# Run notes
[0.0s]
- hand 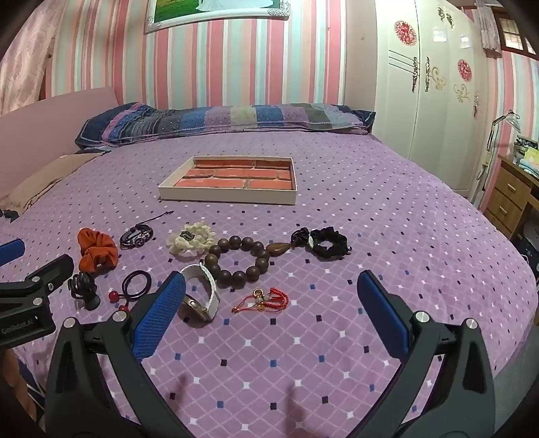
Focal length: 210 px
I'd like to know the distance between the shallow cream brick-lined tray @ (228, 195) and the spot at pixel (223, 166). About 0.240 m
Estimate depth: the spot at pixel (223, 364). About 0.176 m
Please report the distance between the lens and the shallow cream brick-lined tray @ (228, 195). About 0.457 m
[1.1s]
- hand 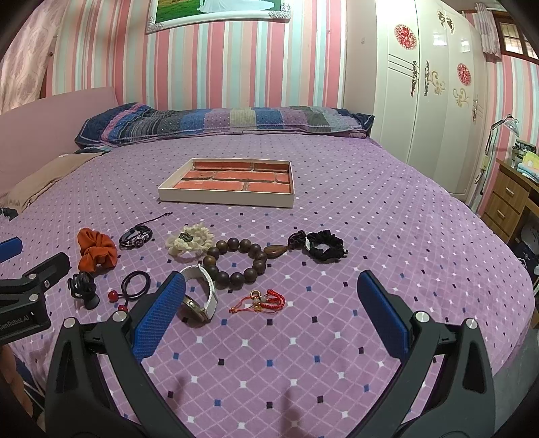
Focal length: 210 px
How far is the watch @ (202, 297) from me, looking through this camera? About 0.253 m
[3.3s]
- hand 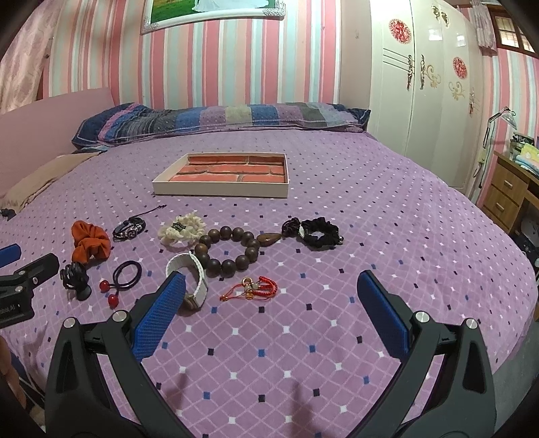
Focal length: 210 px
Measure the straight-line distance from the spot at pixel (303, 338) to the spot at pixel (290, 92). About 1.930 m
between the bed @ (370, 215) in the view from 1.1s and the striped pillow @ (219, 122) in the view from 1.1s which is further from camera The striped pillow
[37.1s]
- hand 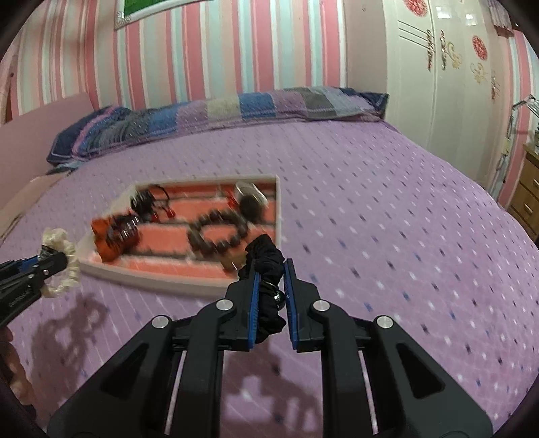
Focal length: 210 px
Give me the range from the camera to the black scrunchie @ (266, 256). About 0.120 m
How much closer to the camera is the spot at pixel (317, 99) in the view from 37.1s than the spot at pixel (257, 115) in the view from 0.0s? 0.205 m
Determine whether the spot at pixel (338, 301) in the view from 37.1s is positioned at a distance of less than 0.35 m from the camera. Yes
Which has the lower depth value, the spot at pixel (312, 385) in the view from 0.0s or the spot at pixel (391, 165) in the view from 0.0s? The spot at pixel (312, 385) in the view from 0.0s
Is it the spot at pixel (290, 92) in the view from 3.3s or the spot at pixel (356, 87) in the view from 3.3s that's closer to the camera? The spot at pixel (356, 87) in the view from 3.3s
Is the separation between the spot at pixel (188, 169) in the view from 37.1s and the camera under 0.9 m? Yes
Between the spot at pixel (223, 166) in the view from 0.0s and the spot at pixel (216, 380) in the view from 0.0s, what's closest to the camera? The spot at pixel (216, 380) in the view from 0.0s
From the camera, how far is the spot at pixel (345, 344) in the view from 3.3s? About 0.180 m
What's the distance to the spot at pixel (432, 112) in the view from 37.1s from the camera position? About 0.911 m
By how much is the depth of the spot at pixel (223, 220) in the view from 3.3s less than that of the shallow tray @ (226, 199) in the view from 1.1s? 0.088 m
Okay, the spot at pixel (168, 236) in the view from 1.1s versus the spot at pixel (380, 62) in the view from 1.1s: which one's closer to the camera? The spot at pixel (168, 236) in the view from 1.1s
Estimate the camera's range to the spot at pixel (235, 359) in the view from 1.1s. About 0.185 m
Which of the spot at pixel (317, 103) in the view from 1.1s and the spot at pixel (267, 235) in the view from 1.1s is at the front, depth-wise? The spot at pixel (267, 235) in the view from 1.1s
